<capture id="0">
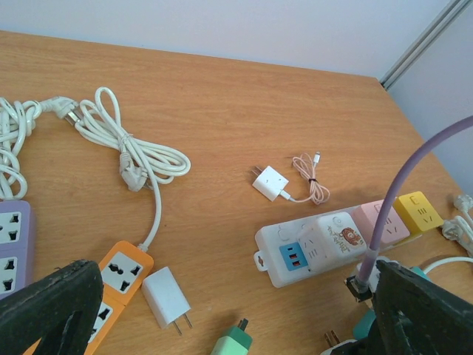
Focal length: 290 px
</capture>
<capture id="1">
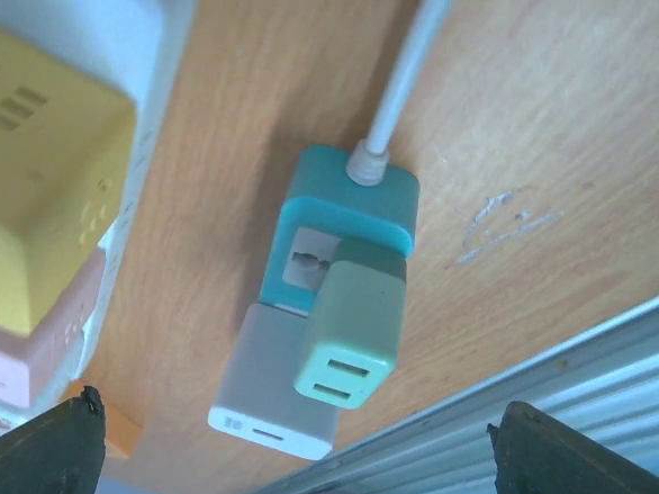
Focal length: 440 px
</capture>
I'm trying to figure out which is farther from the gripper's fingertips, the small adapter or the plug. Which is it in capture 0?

the plug

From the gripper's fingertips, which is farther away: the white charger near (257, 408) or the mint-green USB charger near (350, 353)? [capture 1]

the white charger

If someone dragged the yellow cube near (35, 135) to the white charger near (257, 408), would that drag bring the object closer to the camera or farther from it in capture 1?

farther

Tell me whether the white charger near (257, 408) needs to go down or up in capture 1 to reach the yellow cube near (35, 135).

up

